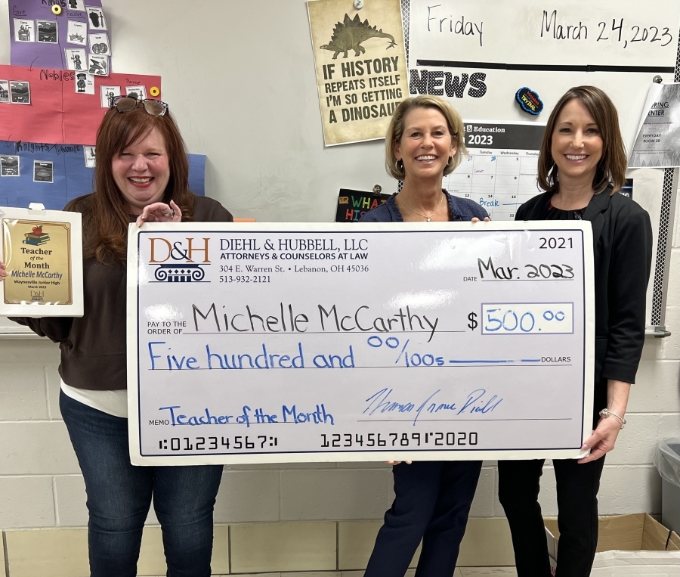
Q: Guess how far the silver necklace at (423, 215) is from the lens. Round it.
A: 5 ft
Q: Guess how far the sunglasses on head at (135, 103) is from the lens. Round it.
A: 5 ft
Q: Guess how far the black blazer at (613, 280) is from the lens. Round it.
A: 5 ft
